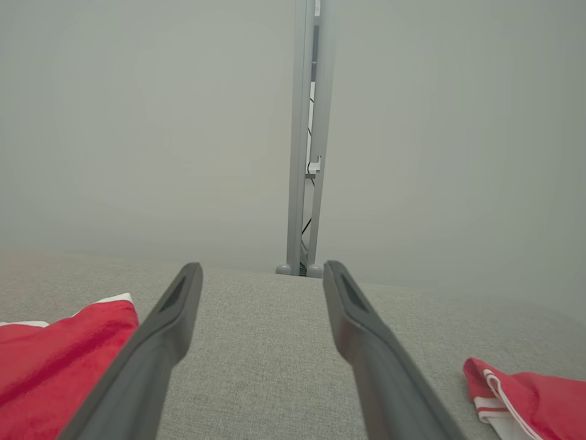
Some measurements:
Need the closer of the spot at x=71, y=31 and the spot at x=206, y=415 to the camera. The spot at x=206, y=415
Estimate depth: the spot at x=510, y=16. [mm] 519 mm
Next, the distance between the spot at x=347, y=29 and the spot at x=510, y=16. [mm] 264 mm
Guess how far the spot at x=419, y=240 is from the lens. [mm] 670 mm
